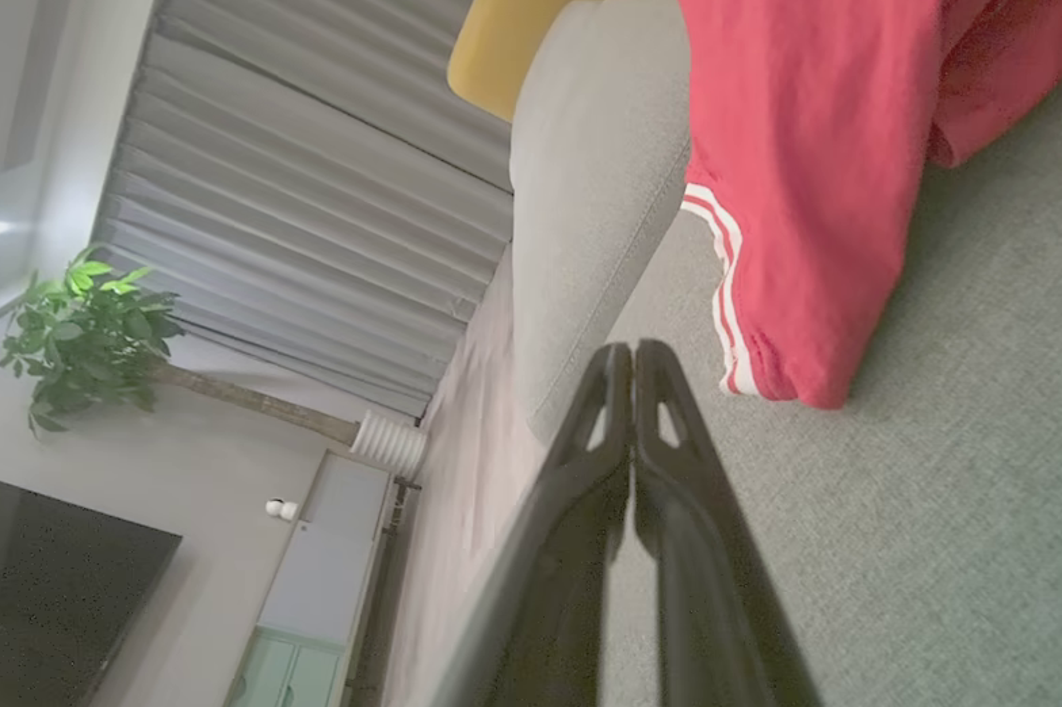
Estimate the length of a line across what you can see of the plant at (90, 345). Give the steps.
Real span ≈ 72.0 cm
Edges: (71, 262), (104, 402)
Span in the image = √((104 − 71)² + (402 − 262)²) = 144 px
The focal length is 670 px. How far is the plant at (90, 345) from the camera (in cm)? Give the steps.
Distance from the camera = focal length × real span ÷ span in the image = 670 × 72.0 ÷ 144 = 335.0 cm
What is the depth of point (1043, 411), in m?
0.158
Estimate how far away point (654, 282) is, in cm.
42.4
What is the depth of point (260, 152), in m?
3.662
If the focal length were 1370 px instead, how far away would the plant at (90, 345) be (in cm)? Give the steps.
Distance from the camera = focal length × real span ÷ span in the image = 1370 × 72.0 ÷ 144 = 685.0 cm
